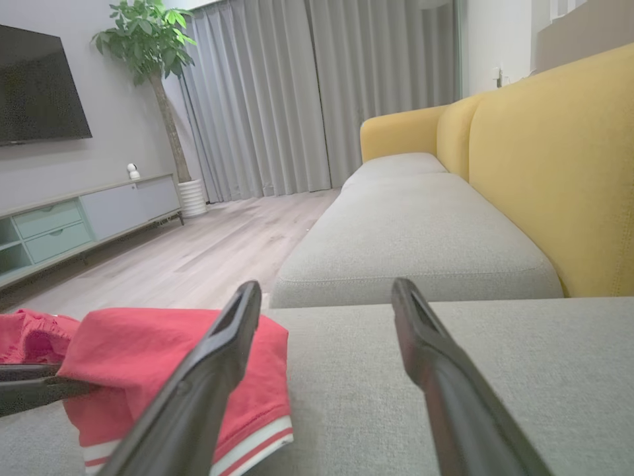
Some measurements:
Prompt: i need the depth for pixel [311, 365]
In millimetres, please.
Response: Maybe 322 millimetres.

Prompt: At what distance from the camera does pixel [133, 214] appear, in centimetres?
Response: Close to 260.0 centimetres.

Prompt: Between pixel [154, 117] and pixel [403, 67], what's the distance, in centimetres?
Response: I get 259.3 centimetres.

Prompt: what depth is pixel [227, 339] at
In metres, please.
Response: Depth: 0.083 metres.

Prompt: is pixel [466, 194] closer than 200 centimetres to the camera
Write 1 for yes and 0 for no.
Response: 1

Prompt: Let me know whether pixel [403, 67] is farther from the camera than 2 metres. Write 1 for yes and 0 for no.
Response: 1

